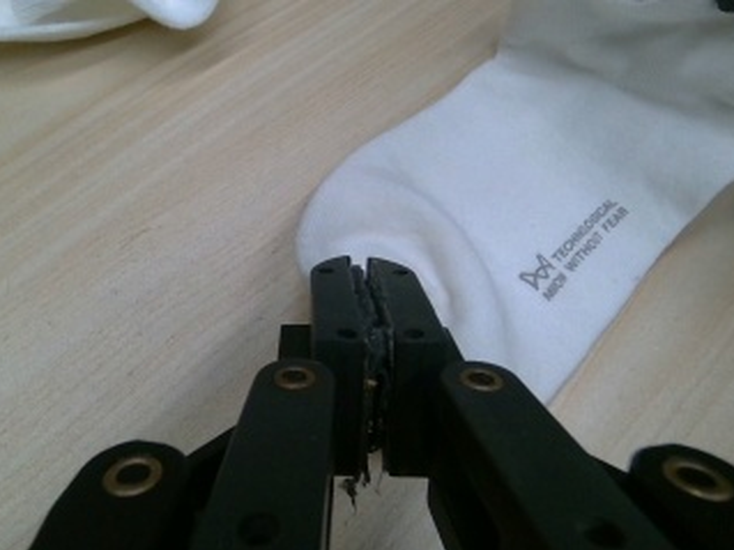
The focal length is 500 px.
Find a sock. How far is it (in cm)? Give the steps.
Pixel: (530, 189)
Opposite edges: (481, 64), (665, 245)
Apparent span = sqrt((665 - 481)**2 + (245 - 64)**2) = 258 px
True span ~ 8.2 cm
Depth = focal length * true span / apparent span = 500 * 8.2 / 258 = 15.9 cm
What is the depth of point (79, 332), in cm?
11.9
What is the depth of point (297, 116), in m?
0.156
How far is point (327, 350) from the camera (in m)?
0.077
